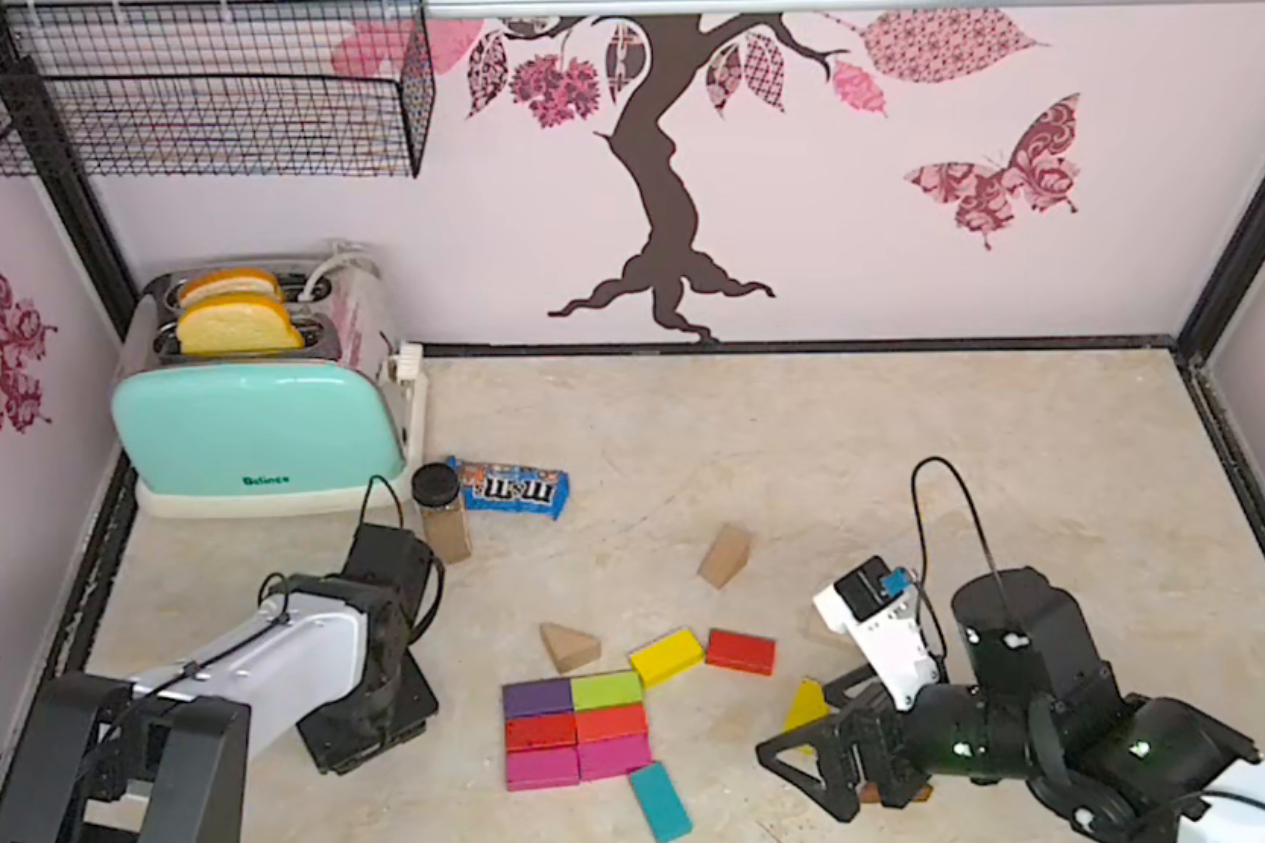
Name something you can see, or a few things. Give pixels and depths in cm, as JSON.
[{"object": "blue candy bag", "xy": [495, 486], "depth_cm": 110.0}, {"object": "mint green toaster", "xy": [258, 380], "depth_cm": 97.0}]
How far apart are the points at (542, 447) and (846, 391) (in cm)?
33.9
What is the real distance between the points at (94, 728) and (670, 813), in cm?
52.1
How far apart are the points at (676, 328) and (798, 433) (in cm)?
20.0
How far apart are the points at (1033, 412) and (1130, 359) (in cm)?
14.7
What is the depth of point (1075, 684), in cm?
61.2
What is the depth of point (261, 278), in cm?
101.5
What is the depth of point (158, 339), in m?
0.993
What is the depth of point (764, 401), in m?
1.196
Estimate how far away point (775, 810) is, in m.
0.902
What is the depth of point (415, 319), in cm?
126.1
